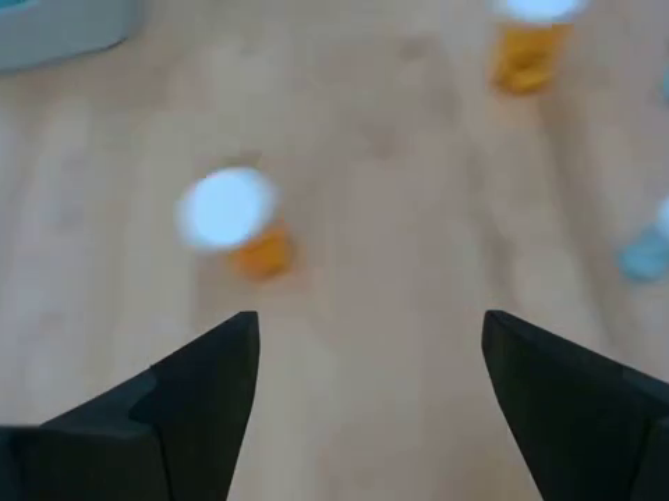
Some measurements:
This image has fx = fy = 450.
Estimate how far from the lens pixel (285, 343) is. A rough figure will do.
about 265 mm
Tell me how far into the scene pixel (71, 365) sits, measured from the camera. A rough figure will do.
about 284 mm
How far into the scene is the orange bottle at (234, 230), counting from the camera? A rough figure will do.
about 225 mm
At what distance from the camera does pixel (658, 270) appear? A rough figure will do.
about 227 mm
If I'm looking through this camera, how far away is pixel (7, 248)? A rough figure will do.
about 329 mm
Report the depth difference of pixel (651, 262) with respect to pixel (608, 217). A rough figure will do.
about -36 mm
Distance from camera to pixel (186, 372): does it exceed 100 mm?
nope
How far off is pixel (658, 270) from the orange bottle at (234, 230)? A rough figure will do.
about 214 mm
